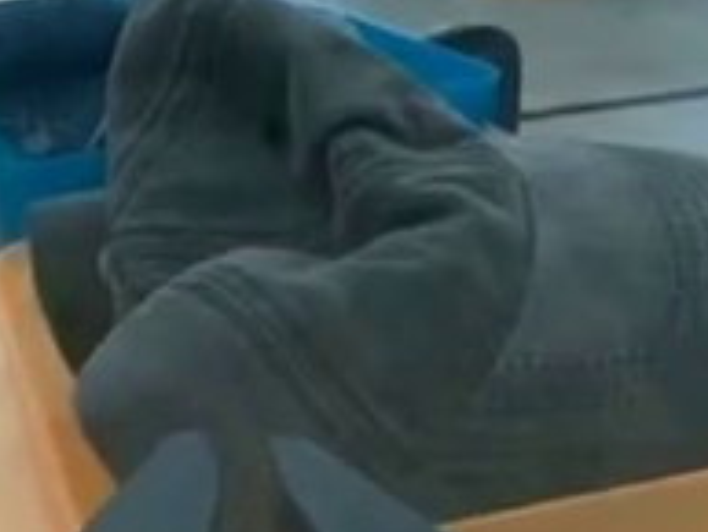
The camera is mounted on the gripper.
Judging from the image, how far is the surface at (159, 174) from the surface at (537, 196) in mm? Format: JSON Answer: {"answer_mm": 106}
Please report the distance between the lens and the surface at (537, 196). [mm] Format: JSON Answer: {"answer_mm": 313}
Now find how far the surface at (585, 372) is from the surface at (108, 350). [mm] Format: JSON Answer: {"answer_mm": 116}
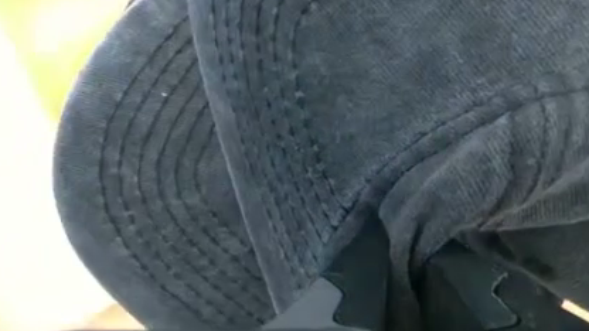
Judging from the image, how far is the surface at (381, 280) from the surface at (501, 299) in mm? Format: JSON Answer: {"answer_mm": 19}
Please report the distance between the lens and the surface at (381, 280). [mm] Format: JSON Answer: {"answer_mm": 74}
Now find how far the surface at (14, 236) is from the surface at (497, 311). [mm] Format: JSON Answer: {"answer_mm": 215}
